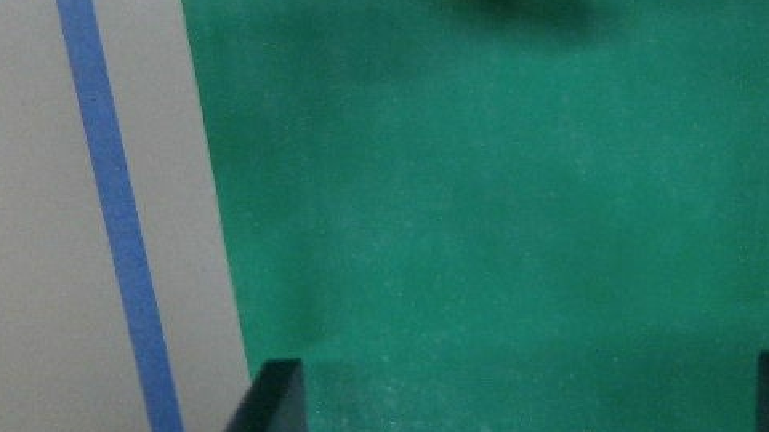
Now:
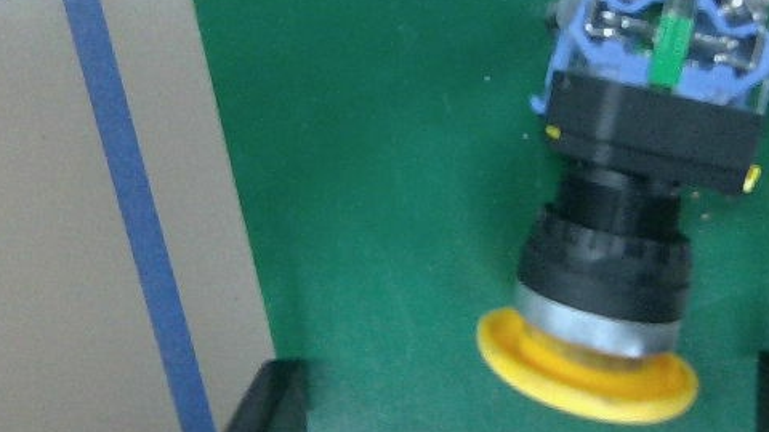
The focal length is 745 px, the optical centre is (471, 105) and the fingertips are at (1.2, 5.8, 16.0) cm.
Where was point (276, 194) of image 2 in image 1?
[247, 144]
